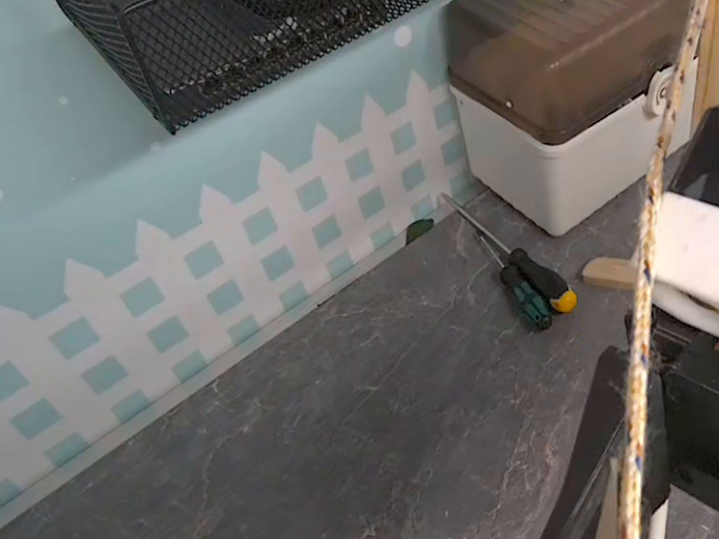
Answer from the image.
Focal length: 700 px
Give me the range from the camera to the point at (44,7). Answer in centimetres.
58.2
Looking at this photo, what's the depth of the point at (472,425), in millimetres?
654
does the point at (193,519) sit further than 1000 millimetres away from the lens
no
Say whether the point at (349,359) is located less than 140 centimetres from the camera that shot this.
yes
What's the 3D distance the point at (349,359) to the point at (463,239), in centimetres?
18.6
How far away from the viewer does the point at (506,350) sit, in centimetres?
69.6
